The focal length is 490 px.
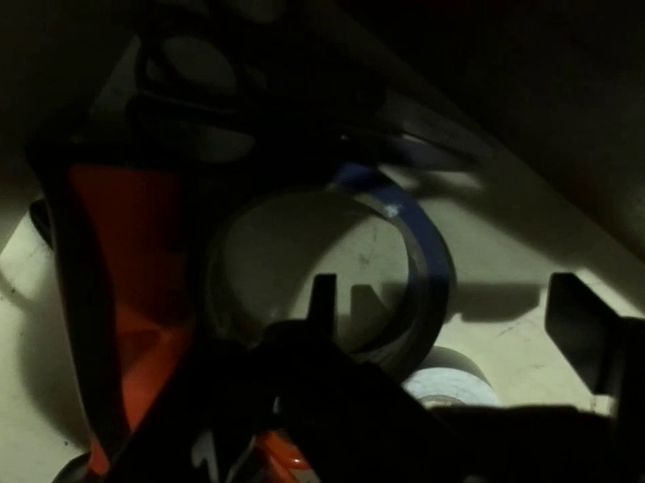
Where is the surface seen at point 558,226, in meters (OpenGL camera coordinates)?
(0.093, 0.006, -0.189)

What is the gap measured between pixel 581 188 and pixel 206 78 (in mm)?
140

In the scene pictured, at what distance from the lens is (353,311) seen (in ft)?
0.647

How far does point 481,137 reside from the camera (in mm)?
179

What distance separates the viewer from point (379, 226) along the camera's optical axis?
188 mm

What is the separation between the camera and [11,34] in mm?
115

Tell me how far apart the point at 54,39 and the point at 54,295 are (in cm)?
10.2

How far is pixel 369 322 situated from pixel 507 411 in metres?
0.105

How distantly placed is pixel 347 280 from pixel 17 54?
0.409 ft

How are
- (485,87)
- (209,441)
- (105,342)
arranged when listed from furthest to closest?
(485,87) > (105,342) > (209,441)

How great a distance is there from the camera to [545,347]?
0.204 m

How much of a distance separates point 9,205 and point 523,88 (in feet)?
0.555

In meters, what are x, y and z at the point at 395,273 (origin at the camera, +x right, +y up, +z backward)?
(0.029, -0.013, -0.194)

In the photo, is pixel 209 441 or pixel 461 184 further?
pixel 461 184

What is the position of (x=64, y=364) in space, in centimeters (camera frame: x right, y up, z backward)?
(-10.2, -4.9, -20.2)

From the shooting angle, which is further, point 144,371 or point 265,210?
point 265,210

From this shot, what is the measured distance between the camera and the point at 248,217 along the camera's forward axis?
0.186 m

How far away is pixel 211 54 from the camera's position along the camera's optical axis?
0.168 meters

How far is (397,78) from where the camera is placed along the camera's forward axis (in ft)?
0.562

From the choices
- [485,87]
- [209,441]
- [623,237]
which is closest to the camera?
[209,441]

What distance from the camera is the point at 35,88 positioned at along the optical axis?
0.138m

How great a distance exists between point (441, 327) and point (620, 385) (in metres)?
0.112

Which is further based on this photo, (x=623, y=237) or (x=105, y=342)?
(x=623, y=237)
